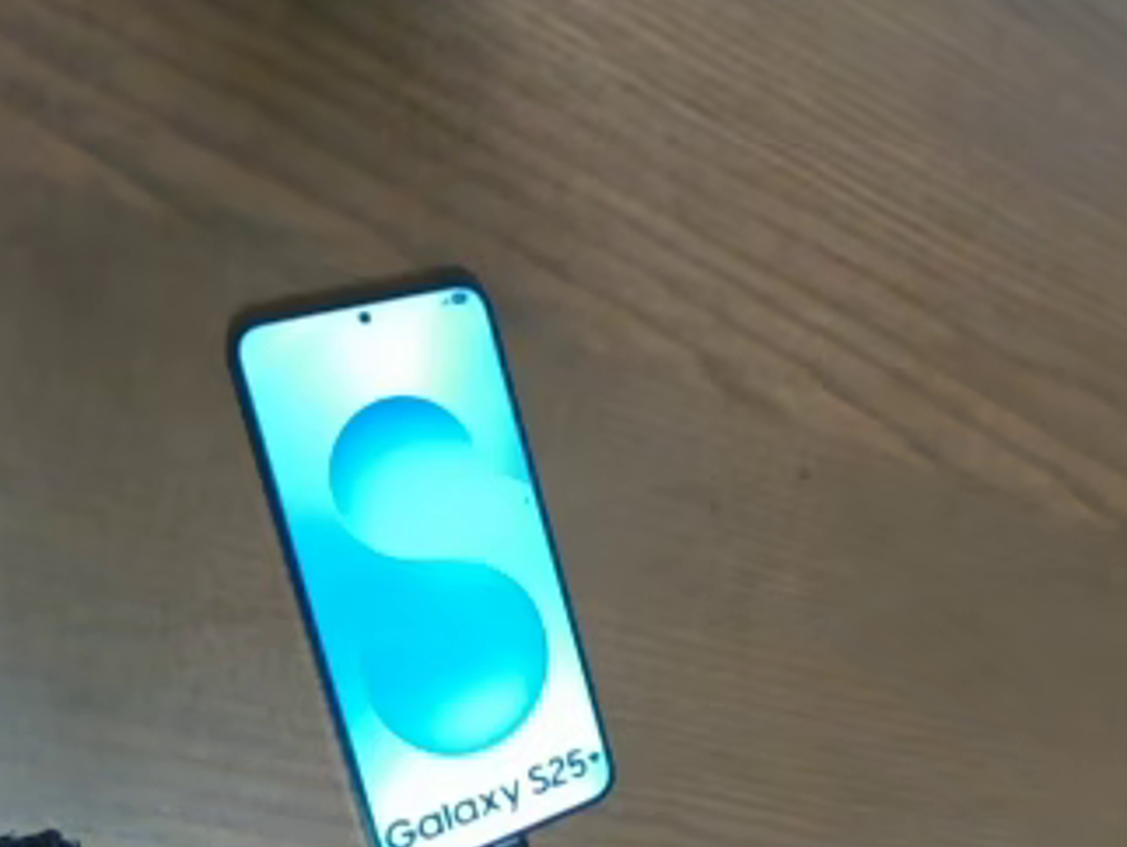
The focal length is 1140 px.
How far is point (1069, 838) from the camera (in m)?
0.444
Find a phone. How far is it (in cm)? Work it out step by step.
Pixel: (369, 362)
Endpoints: (347, 289), (504, 838)
Span in pixels = √((504 - 347)² + (838 - 289)²) = 571 px
Real span ≈ 16.0 cm
Distance from the camera = focal length · real span / span in pixels = 1140 · 16.0 / 571 = 31.9 cm
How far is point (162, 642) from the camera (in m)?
0.290
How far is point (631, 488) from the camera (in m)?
0.357
